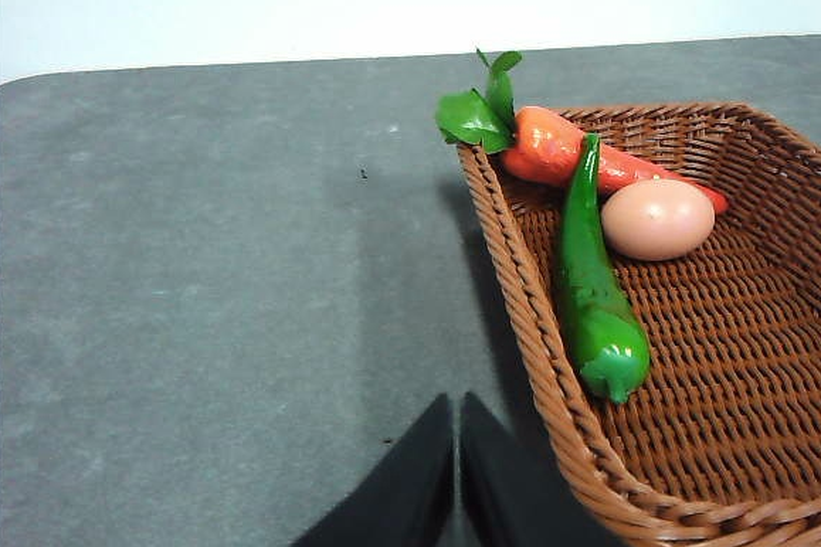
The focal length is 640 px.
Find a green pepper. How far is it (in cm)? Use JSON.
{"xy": [597, 298], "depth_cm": 27.8}
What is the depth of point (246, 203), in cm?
44.3
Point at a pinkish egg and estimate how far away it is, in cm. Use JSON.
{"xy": [657, 217], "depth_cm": 33.6}
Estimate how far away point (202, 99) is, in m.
0.617
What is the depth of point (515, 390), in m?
0.294
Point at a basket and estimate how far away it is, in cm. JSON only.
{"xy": [789, 381], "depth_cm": 28.2}
